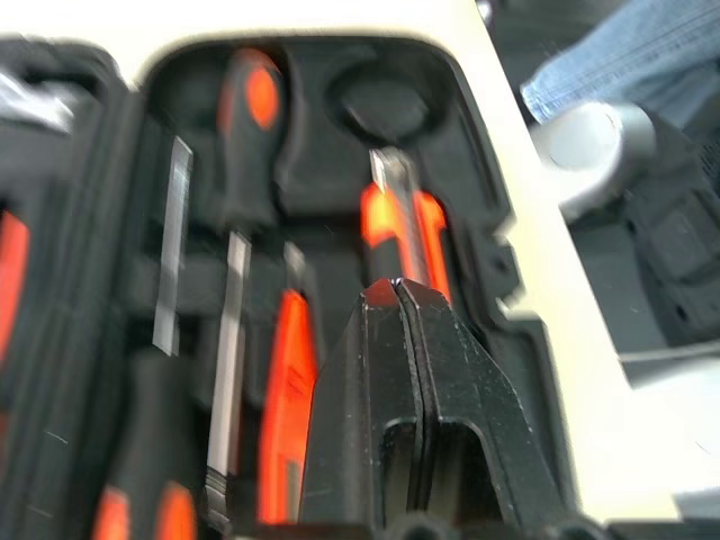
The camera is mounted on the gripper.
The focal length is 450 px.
1. Pick the nearer of the orange-black utility knife at pixel (x=396, y=225) and pixel (x=569, y=503).
pixel (x=569, y=503)
2. Range to pixel (x=443, y=479)?
roughly 61 mm
3. Determine the distance from the orange-black utility knife at pixel (x=396, y=225) to pixel (x=569, y=503).
roughly 96 mm
4. What's the range from the camera to pixel (x=34, y=105)?
roughly 185 mm
5. Which has the larger depth value, pixel (x=335, y=34) or pixel (x=530, y=357)?
pixel (x=335, y=34)
6. How far is pixel (x=68, y=117) from me, looking through this camera?
roughly 181 mm
